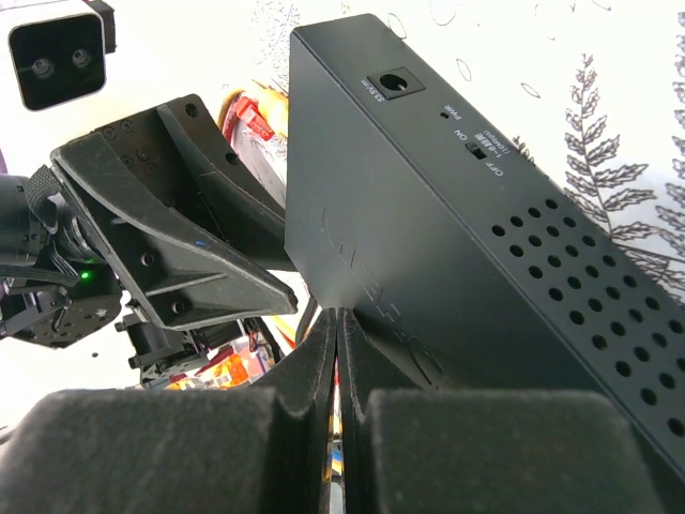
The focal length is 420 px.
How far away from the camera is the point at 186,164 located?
219mm

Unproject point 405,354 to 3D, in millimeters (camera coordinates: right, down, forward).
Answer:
(18, 27, 120)

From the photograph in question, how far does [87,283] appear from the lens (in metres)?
0.29

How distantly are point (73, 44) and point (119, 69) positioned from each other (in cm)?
50.0

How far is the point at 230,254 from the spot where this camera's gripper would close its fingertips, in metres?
0.07

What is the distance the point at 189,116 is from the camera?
219 mm

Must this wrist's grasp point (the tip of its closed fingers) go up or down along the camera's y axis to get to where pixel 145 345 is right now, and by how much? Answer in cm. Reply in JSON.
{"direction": "down", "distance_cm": 7.5}

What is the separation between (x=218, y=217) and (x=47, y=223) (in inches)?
4.11

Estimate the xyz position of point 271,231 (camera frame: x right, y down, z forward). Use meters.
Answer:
(-0.035, -0.015, 0.207)

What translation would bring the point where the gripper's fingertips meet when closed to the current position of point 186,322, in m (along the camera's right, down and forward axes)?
(-0.078, 0.012, 0.063)

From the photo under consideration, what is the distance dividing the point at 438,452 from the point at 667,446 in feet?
0.17

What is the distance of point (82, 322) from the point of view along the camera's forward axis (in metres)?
0.31

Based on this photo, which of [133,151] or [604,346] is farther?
[133,151]

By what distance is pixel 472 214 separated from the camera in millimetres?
80

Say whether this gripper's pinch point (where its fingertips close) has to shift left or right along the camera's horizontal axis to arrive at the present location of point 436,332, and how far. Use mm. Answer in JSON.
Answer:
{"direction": "right", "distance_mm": 24}

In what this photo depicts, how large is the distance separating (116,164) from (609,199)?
7.46 inches

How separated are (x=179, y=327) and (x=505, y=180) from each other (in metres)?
0.18

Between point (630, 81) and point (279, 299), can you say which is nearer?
point (630, 81)

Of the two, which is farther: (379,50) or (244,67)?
(244,67)

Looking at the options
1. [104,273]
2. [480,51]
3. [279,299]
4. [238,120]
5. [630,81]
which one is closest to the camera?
[630,81]

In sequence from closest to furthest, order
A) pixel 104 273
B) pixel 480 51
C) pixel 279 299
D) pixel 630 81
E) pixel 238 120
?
pixel 630 81, pixel 480 51, pixel 279 299, pixel 238 120, pixel 104 273

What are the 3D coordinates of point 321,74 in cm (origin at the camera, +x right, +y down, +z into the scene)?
(-0.5, -4.6, 10.2)

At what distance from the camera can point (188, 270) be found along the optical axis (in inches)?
8.00

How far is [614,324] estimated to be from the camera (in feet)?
0.23

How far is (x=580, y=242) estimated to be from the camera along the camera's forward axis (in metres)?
0.08

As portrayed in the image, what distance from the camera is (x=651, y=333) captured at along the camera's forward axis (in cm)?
7.0

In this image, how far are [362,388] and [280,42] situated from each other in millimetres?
146
